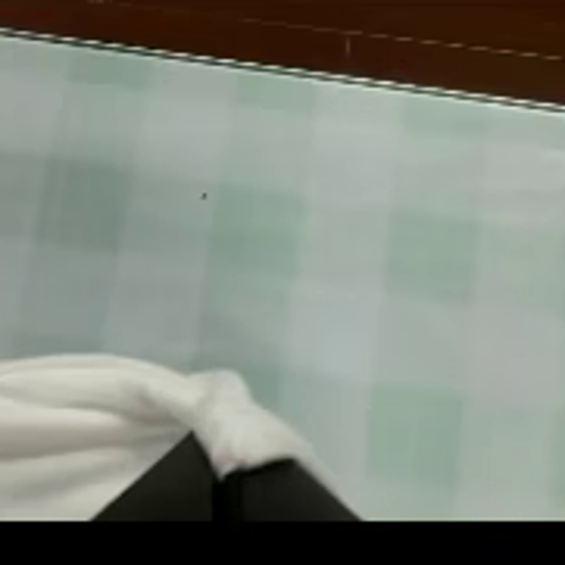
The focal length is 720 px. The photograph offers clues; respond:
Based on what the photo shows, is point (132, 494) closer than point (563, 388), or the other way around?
point (132, 494)

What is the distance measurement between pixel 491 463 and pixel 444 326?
0.060m

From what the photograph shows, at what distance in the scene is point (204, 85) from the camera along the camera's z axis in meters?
0.330

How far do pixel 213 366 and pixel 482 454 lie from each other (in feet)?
0.387

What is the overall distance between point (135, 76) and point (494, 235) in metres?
0.178

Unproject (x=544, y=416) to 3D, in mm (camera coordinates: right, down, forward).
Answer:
(111, 57, 315)

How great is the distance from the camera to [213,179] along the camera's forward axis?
322 millimetres

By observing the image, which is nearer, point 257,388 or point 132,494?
point 132,494

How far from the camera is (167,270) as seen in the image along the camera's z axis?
31.0cm

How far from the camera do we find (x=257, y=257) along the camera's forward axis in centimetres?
31.6

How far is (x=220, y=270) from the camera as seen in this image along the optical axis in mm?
313

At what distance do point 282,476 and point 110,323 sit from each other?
169 millimetres

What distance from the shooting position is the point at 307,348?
309mm

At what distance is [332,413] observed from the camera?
11.97 inches

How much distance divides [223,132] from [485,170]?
0.121 metres

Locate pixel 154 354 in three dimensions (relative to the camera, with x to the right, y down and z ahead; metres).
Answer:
(-0.055, 0.031, 0.301)

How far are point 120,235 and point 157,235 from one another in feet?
0.054

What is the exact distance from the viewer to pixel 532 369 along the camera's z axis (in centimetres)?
31.9

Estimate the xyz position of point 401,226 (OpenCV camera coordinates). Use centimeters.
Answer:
(5.3, -2.5, 32.7)

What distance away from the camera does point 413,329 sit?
317mm
